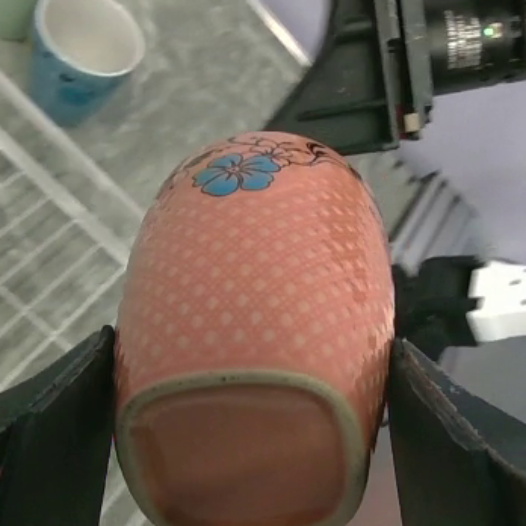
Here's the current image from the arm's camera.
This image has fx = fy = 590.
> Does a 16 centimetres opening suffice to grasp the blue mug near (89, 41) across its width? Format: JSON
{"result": true}
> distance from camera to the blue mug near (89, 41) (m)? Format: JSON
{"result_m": 0.50}
